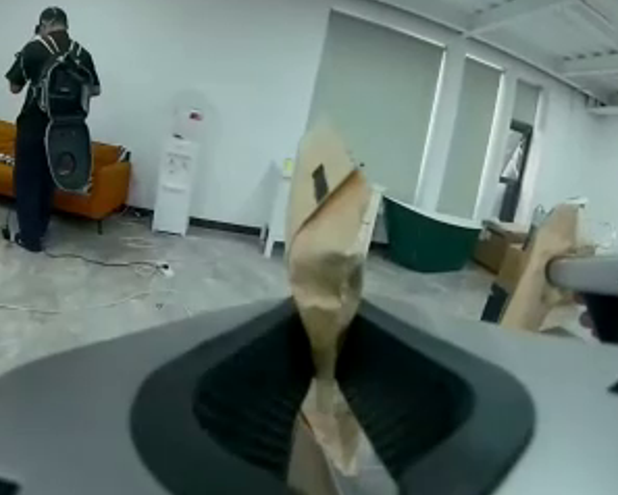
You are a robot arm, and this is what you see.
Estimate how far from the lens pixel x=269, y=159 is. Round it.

301cm.

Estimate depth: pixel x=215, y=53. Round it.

250cm.

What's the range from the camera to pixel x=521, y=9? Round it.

203cm.

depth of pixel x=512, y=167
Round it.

399cm.

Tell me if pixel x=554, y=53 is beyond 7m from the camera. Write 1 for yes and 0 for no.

0

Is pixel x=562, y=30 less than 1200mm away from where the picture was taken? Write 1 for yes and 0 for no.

0

